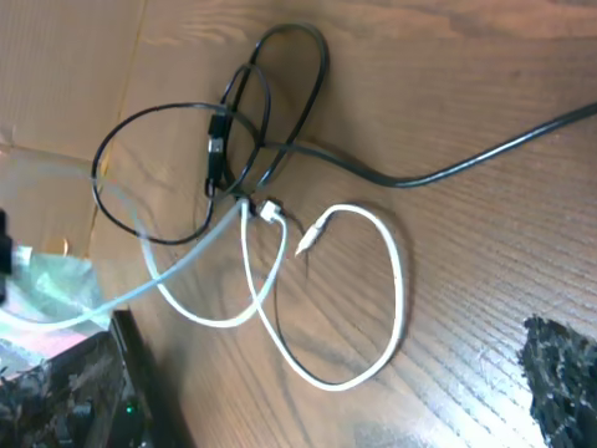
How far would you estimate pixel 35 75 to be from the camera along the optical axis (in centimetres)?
71.9

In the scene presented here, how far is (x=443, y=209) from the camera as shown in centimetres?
19.6

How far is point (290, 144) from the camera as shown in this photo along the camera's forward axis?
29.3cm

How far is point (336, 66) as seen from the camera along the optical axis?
278 mm

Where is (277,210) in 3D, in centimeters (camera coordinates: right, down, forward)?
(-1.5, -1.0, 30.7)

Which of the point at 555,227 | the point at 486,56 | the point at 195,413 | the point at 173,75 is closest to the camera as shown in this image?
the point at 555,227

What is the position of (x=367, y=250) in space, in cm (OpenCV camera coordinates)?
(4.0, 1.5, 23.2)

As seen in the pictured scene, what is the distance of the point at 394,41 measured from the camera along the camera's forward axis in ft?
0.775

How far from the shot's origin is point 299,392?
0.870 feet

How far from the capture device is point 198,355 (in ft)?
1.281

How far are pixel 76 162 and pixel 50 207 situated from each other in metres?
0.105

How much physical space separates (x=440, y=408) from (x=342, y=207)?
0.406 ft

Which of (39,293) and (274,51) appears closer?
(274,51)

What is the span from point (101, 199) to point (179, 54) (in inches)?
15.75

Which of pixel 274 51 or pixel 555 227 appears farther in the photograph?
pixel 274 51

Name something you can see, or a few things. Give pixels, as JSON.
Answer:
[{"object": "black cable", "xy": [416, 182]}, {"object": "white cable", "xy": [399, 293]}]

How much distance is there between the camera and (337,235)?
255mm

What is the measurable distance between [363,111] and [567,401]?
0.662 feet
